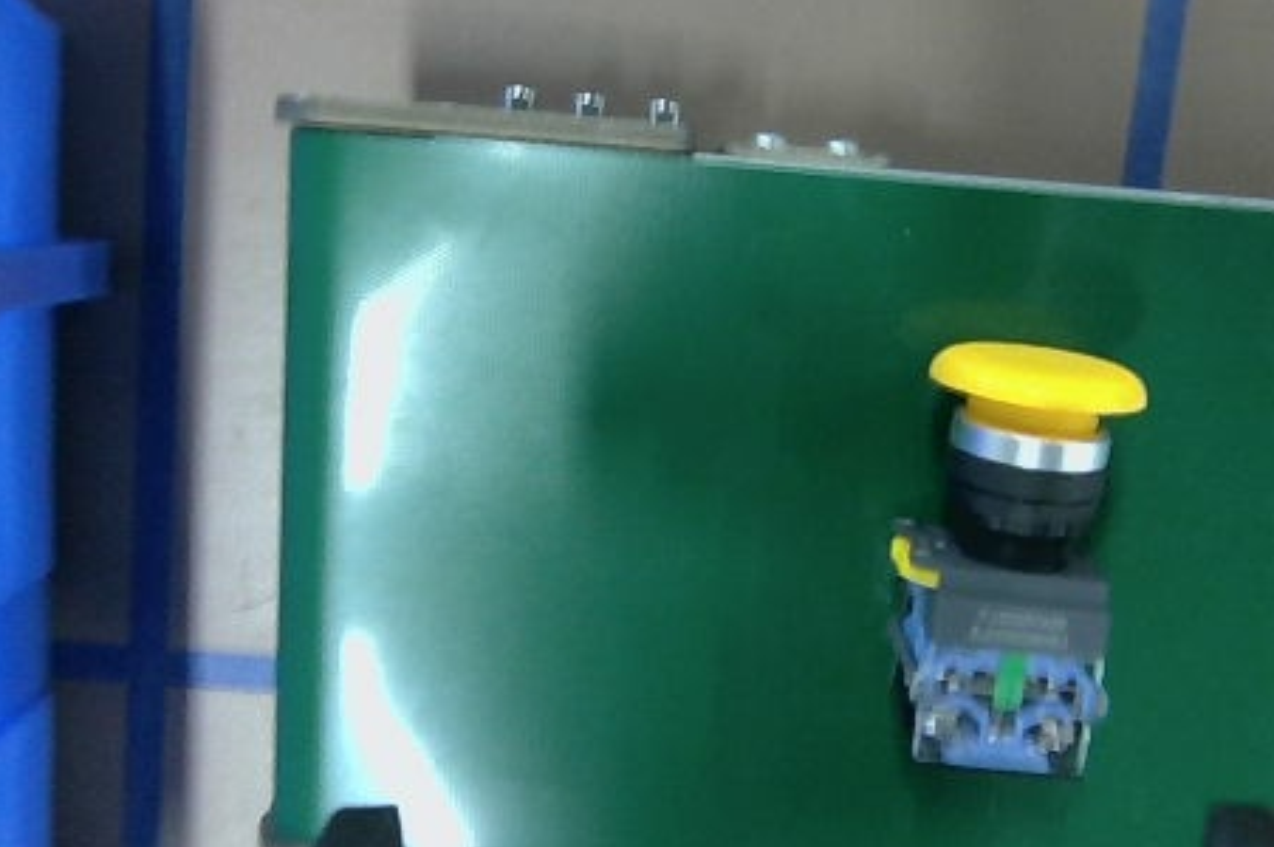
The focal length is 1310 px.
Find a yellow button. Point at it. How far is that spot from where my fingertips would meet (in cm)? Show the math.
Where the fingertips would meet: pixel (815, 830), depth ≈ 16.0 cm
Yellow button: pixel (1035, 391), depth ≈ 25.2 cm
Forward = object depth - fingertip depth = 25.2 - 16.0 = 9.2 cm
Right of the fingertips ≈ 4.9 cm
Down from the fingertips ≈ -5.2 cm
Straight-line distance = √(forward² + right² + down²) = √(9.2² + 4.9² + (-5.2)²) = 11.6 cm
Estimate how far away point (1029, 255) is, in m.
0.262
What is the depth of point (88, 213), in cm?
32.2
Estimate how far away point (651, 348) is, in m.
0.263
